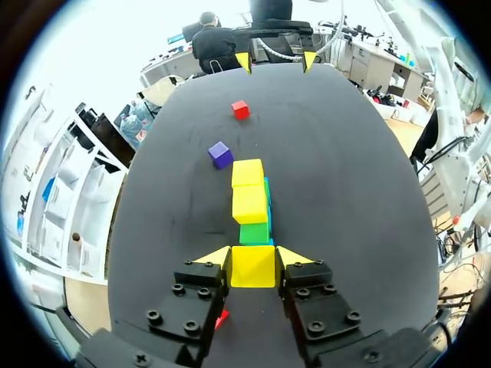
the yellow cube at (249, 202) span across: 0.031 m.
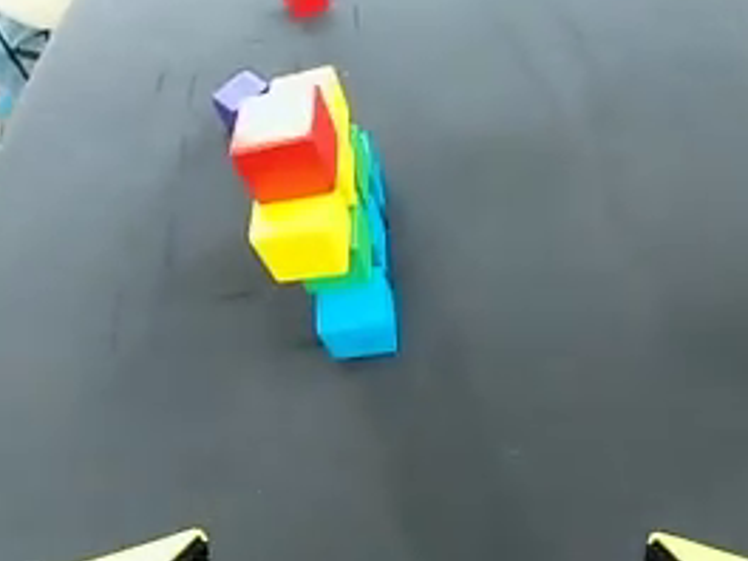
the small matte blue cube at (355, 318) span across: 0.035 m.
